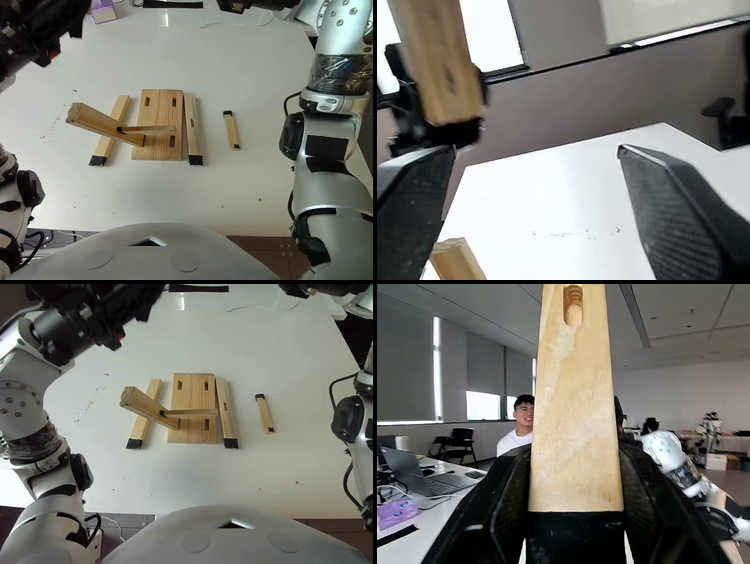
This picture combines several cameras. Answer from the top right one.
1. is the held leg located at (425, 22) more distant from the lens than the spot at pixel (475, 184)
No.
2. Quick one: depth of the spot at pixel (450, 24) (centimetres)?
13
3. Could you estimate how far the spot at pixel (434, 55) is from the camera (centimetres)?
13
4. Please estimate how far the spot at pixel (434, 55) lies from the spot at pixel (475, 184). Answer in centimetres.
75
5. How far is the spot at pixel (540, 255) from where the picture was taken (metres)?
0.51
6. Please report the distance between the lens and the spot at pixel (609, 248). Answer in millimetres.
501
